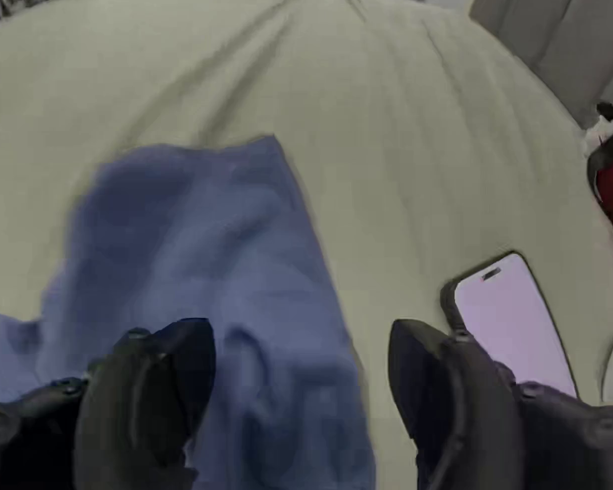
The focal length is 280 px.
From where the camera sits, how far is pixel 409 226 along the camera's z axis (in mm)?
173

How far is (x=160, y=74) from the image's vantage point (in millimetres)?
208

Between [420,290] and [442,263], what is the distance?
1.01 inches

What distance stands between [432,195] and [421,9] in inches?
22.41

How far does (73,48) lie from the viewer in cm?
21.9

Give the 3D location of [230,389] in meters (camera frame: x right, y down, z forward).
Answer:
(-0.033, 0.066, 0.116)

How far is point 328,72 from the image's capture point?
0.791ft

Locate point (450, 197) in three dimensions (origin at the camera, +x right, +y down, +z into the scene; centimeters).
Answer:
(10.7, -3.2, 19.0)

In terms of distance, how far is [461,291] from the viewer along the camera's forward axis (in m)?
0.15

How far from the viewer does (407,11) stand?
0.41 meters

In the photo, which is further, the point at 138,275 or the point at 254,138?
the point at 254,138

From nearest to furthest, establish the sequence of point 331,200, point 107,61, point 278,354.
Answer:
point 278,354 → point 331,200 → point 107,61

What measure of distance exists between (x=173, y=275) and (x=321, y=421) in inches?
3.90

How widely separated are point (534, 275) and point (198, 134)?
27.0cm

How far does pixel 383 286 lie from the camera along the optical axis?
154mm

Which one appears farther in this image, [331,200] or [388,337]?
[331,200]

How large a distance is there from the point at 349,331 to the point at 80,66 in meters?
0.36

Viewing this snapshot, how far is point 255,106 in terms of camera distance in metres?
0.20

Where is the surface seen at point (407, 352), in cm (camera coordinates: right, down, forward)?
(3.8, 4.2, 10.0)

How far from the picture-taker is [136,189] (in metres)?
0.13

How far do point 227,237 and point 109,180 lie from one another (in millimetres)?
75

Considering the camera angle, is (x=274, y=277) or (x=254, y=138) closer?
(x=274, y=277)

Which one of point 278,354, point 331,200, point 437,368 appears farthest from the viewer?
point 331,200
